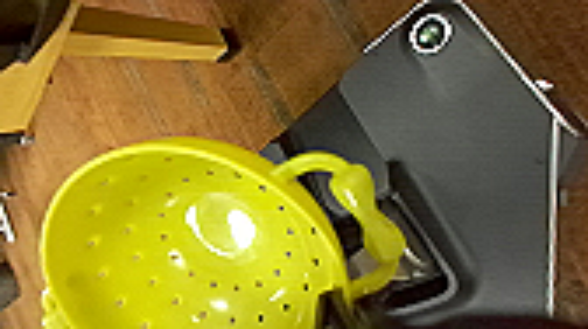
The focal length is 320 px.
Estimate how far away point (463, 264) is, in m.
0.47
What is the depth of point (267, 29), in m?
0.96
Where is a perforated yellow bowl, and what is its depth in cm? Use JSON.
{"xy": [190, 243], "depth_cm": 16.4}
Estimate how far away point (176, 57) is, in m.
0.90
